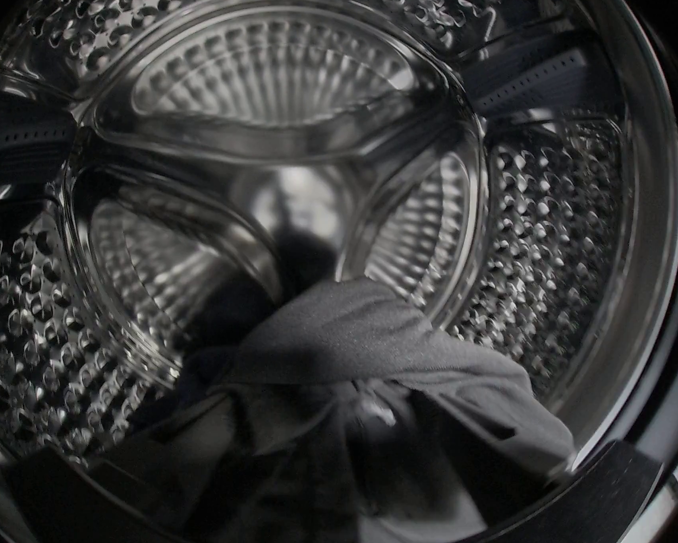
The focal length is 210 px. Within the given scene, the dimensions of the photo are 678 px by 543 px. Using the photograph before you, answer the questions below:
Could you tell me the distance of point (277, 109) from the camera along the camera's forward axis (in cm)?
13.7

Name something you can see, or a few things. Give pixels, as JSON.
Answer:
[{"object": "drum", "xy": [567, 216]}, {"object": "garment", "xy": [361, 353]}]

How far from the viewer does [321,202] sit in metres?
0.163

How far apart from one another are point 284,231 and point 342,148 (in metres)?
0.083

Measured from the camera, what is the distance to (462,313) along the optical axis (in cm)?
26.7

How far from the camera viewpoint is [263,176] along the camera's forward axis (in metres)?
0.145

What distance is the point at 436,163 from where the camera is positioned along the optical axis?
21.1 centimetres

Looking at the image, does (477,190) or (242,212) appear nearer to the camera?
(242,212)

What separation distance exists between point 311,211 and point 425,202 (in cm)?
15.0

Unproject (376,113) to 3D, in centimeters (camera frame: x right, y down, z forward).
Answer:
(3.6, -14.7, 16.4)

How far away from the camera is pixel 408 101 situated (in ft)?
0.586

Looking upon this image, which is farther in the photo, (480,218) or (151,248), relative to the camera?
(480,218)

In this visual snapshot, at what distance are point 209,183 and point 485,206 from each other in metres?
0.321

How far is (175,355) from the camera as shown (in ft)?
0.561

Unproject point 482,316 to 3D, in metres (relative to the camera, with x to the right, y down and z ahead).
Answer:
(0.193, 0.057, 0.240)

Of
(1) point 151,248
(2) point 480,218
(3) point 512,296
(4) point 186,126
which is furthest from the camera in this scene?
(2) point 480,218

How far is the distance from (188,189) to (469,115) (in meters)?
0.313

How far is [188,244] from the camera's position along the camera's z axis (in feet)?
0.511
